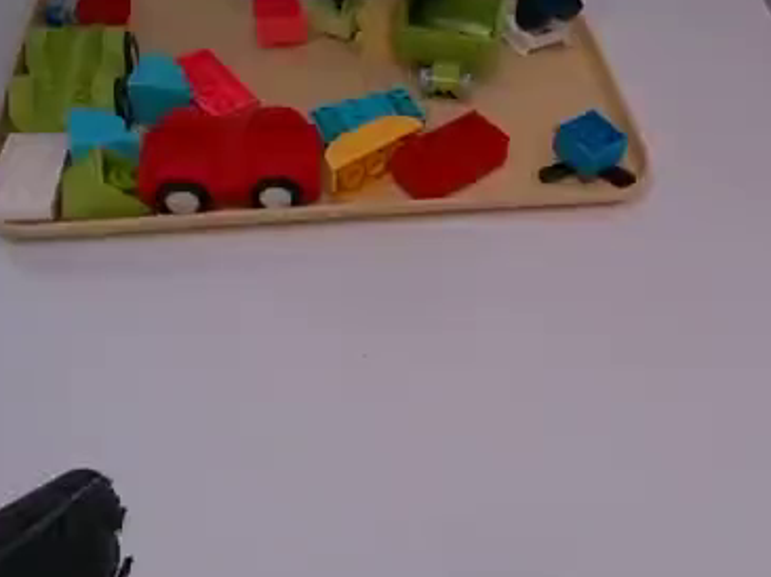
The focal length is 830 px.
(1) To drop the red wheeled car near (260, 156) out of the shot soonest, which way should the camera pan, left or right?
Solution: right
(2) Would you disagree or agree that, from the camera's view, the yellow block near (357, 156) is not on the gripper's left?
Solution: disagree
